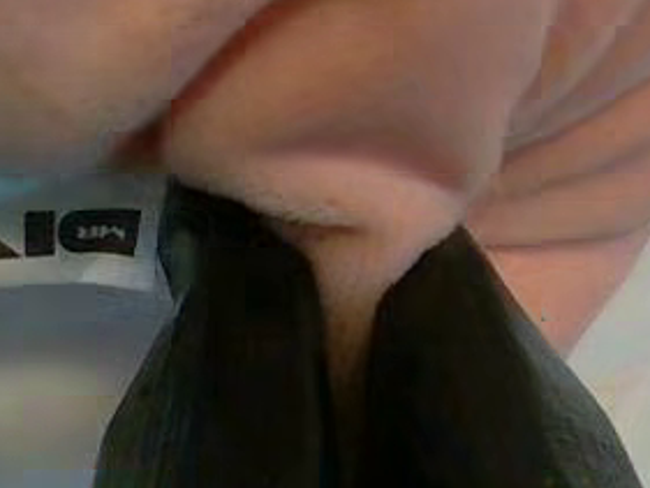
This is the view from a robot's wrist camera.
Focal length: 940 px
Out of the white sewn-in label near 10,237 and the surface at 341,389, which is closer in?
The surface at 341,389 is closest.

distance from the white sewn-in label near 10,237 to the surface at 618,68, in cm?
Straight line: 6.3 centimeters.

Length of the straight line joining the surface at 297,193 and the surface at 431,244, in cm?
~1.1 centimeters

distance from camera to the surface at 315,169, in cm?
About 6.9 centimeters.

What's the camera depth reading for the surface at 297,193, in cm?
6.9 centimeters or so.

Range to the surface at 618,68, in cm?
9.3 centimeters or so.

What's the camera's distance to the surface at 579,225, in cm?
About 12.7 centimeters.

